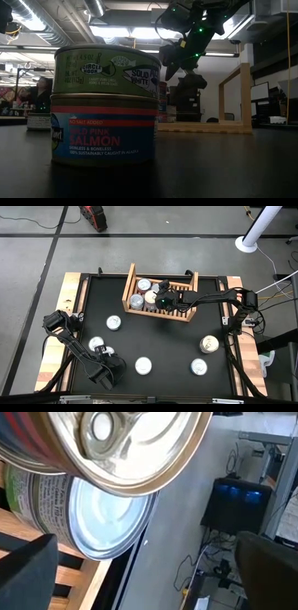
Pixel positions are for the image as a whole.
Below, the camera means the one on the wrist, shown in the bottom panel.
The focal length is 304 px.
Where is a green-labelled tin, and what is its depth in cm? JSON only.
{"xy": [68, 507], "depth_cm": 15.9}
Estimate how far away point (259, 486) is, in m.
2.46
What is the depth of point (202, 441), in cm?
229.2
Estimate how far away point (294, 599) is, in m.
0.07
